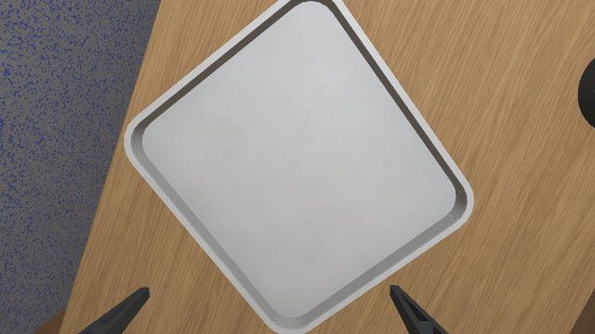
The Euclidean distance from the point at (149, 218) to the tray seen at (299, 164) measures 0.171 m.
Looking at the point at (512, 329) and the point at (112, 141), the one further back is the point at (112, 141).
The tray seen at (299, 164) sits 0.301 m from the camera.
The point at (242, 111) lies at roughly 0.294 m from the camera.
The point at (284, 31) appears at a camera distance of 0.284 m.
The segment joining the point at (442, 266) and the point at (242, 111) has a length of 0.271 m.
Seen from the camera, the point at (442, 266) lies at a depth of 0.318 m.
